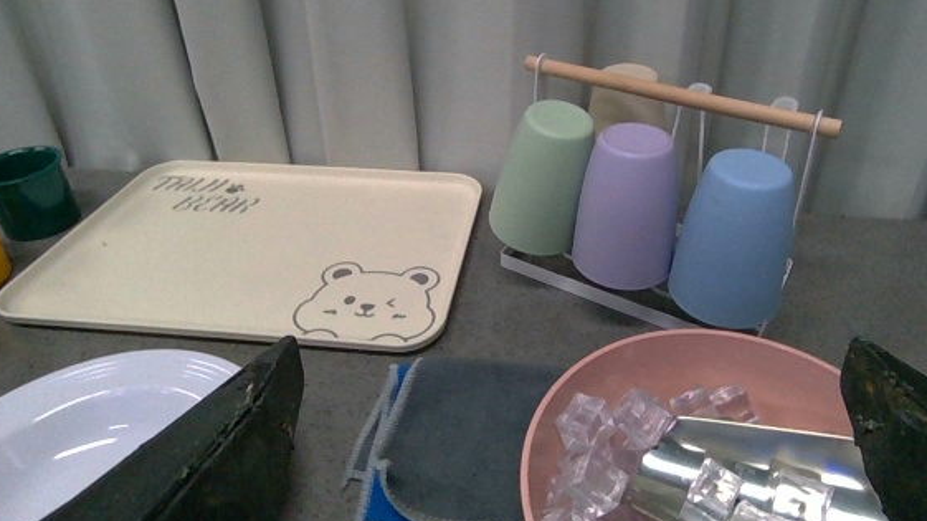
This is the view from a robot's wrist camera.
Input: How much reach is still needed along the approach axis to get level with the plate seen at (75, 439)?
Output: I'd say 8.2 inches.
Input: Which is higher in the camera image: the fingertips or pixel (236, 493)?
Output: In the camera image, the fingertips appear higher than pixel (236, 493).
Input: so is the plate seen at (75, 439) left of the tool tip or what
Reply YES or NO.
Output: YES.
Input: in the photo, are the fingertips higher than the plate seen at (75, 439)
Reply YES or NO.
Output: YES.
